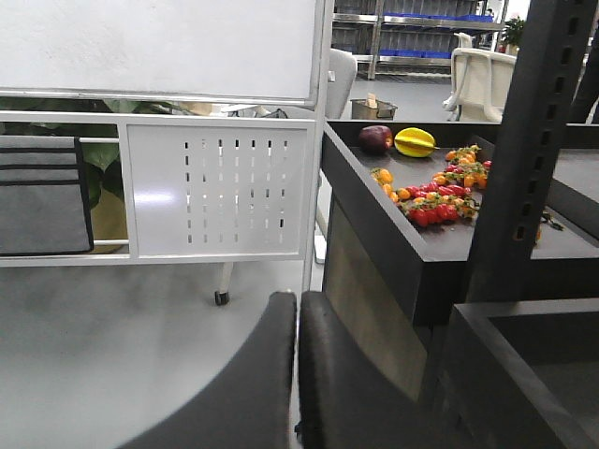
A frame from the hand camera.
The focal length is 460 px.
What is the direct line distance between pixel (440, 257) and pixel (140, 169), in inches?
30.4
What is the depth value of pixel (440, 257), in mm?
592
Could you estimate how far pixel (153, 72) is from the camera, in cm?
102.4
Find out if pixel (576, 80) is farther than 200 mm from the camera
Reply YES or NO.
YES
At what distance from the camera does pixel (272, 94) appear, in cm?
108.1
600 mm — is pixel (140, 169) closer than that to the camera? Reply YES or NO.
NO
